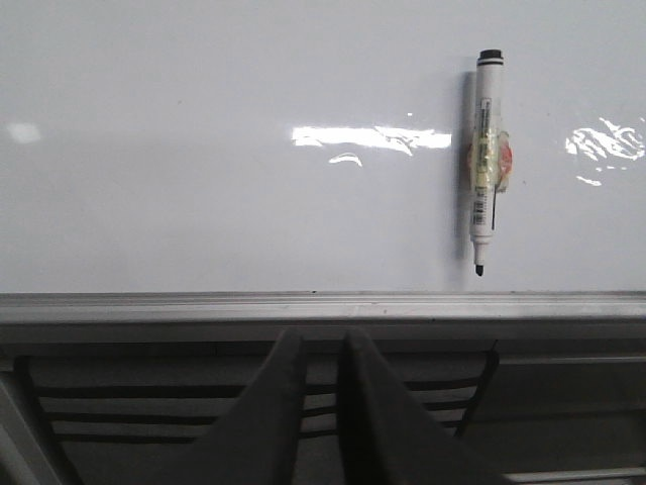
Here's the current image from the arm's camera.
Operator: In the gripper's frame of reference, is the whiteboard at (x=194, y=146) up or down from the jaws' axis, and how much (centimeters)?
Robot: 0.7 cm up
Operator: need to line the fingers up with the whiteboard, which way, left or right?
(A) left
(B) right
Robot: (A)
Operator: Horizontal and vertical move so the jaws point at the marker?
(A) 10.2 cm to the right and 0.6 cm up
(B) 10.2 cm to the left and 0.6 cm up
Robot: (A)
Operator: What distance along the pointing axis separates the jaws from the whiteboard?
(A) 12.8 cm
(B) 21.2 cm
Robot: (B)
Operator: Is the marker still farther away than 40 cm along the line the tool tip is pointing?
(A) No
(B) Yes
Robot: (A)
